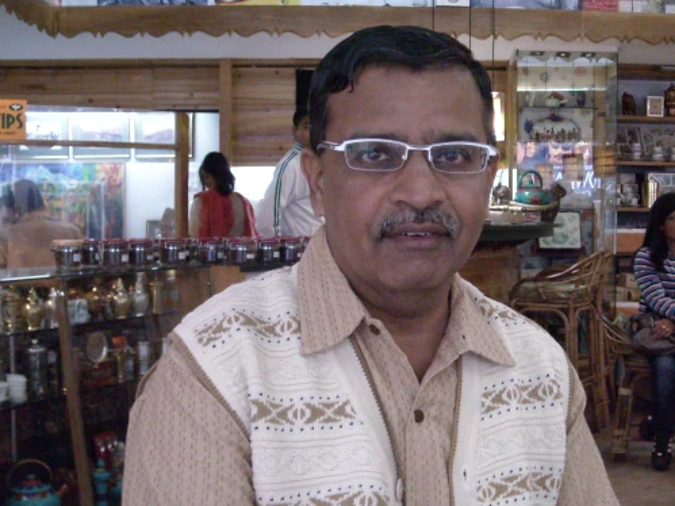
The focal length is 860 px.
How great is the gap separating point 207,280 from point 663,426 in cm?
278

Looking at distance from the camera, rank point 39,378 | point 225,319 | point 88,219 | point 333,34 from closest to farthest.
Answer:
point 225,319 → point 39,378 → point 88,219 → point 333,34

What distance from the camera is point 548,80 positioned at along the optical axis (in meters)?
7.97

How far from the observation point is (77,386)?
337 centimetres

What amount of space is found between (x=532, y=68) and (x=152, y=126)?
3969mm

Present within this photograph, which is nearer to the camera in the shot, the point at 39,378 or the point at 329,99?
the point at 329,99

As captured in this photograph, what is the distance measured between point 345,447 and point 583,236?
22.7 ft

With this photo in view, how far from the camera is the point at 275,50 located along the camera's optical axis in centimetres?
808

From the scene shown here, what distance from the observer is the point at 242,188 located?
8584 mm

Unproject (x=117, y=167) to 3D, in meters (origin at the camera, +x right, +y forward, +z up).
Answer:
(-1.39, 5.43, 0.54)

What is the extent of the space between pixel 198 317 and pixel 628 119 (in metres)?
7.90

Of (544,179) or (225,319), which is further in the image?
(544,179)

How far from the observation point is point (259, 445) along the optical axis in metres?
1.13

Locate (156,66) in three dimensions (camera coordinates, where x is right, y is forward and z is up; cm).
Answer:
(-180, 857, 185)

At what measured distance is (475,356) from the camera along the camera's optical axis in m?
1.30

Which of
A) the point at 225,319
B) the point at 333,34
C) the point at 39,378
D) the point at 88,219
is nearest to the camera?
the point at 225,319

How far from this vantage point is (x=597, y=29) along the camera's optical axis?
23.5ft

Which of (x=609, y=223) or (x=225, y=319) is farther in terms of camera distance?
(x=609, y=223)

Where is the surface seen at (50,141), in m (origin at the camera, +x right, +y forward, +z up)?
(-1.70, 5.12, 0.66)

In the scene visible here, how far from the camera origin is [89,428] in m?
3.50

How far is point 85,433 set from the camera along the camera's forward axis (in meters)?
3.45

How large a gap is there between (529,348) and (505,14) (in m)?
6.43

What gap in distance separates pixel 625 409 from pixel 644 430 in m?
0.48
